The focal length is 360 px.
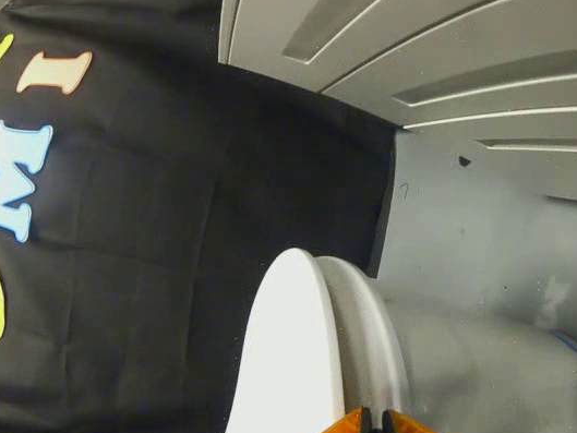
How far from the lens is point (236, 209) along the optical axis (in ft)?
3.417

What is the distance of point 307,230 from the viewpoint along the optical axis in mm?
1084

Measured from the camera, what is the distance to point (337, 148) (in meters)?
1.147

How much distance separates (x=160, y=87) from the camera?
1.030m

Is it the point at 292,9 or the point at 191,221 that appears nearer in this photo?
the point at 292,9

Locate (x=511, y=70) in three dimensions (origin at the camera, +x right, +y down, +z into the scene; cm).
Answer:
(13.3, -11.6, 18.1)

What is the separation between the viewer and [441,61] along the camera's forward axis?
21.5 cm

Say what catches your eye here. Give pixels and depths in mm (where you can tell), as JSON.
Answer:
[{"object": "ribbed grey panel", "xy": [516, 41], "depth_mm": 147}, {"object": "bowl", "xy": [516, 389]}]

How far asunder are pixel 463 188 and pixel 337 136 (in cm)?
51.9

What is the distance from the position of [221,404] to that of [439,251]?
0.816 meters

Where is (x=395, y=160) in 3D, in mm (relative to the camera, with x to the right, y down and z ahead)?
(326, -206, 1076)

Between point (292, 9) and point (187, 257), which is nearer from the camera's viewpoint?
point (292, 9)

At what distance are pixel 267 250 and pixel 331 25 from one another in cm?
87.3

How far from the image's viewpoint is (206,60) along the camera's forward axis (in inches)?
42.17

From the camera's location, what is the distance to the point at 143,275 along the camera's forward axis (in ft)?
3.138

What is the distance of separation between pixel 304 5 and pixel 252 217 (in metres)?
0.872

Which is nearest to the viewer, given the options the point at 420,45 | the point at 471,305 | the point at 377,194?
the point at 420,45

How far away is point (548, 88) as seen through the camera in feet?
0.576
